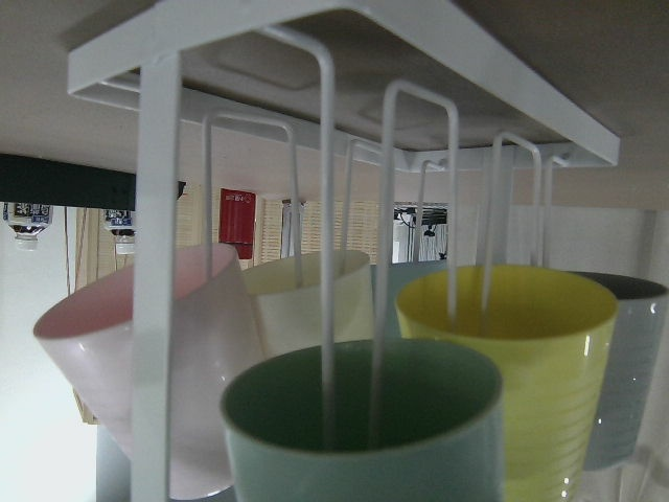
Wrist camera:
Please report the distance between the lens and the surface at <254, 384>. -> 14.8 centimeters
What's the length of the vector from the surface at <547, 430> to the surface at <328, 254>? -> 9.4 centimeters
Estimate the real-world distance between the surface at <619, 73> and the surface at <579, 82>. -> 1.3 centimeters
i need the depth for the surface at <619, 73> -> 15.6 centimeters
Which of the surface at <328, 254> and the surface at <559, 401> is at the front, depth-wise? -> the surface at <328, 254>
